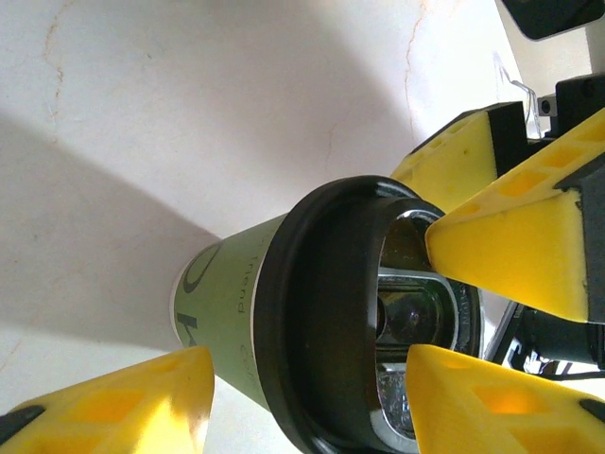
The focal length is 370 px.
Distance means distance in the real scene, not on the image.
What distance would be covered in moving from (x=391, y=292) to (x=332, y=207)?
2.9 cm

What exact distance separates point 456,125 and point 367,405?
0.462 ft

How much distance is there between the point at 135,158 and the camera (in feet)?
0.585

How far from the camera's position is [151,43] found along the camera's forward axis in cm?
19.0

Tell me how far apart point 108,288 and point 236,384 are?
0.266ft

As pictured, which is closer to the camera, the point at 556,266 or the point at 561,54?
the point at 556,266

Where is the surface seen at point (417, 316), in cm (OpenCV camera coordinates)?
(3.4, 2.7, 11.0)

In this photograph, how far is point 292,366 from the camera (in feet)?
0.303

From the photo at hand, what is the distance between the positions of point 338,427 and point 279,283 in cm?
3.9

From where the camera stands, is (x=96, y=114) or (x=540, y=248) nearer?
(x=540, y=248)

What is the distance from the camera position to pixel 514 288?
0.315 feet

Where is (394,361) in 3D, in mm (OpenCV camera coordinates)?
(24, 36, 98)

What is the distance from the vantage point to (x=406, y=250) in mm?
105

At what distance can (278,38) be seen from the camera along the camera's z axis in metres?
0.245

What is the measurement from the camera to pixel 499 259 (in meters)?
0.096

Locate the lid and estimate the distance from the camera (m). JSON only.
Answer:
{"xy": [312, 312], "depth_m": 0.090}

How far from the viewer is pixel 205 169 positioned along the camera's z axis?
0.201m
